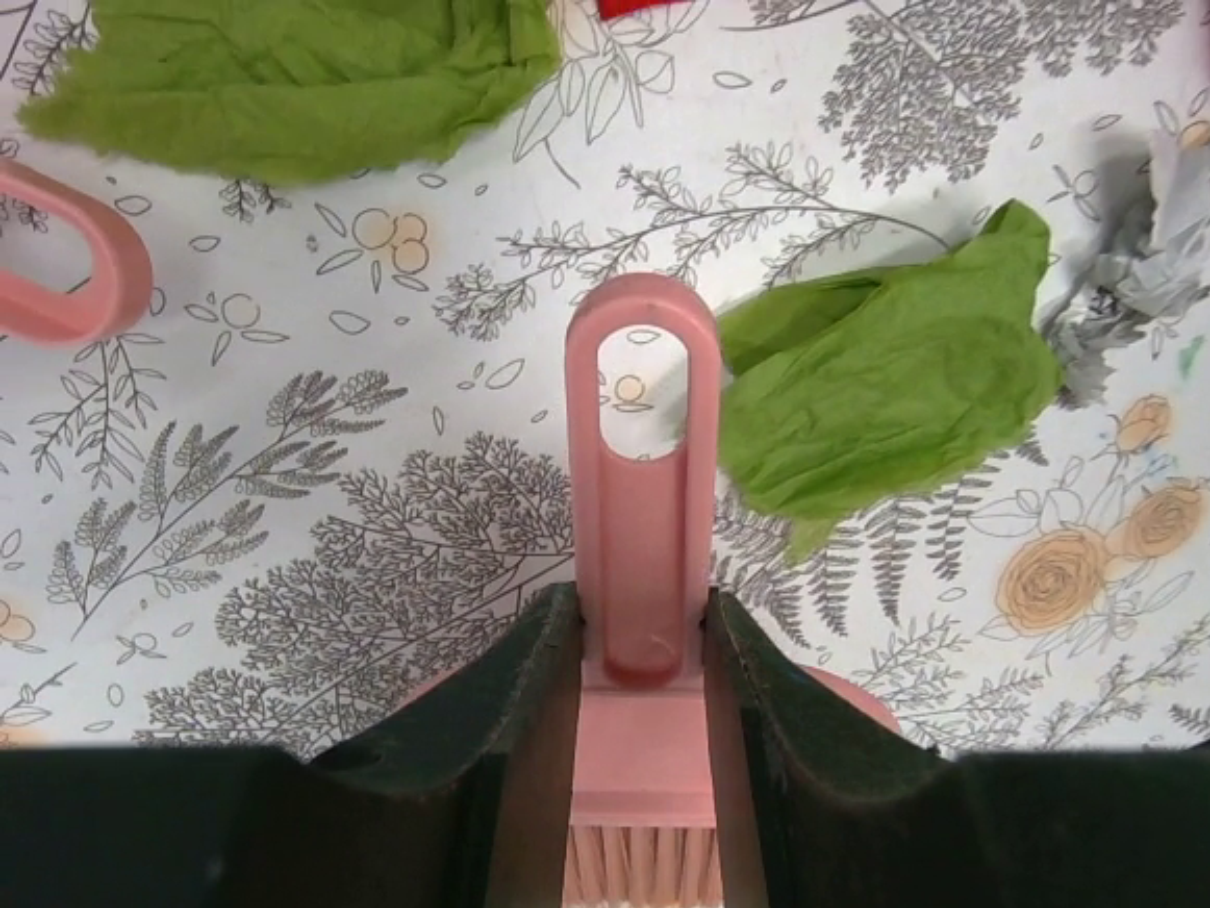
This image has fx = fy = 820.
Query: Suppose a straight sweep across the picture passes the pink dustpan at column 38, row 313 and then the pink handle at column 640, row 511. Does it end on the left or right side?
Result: right
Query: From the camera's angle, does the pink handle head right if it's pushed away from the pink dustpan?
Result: yes
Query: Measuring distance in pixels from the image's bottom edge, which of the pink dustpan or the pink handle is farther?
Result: the pink dustpan
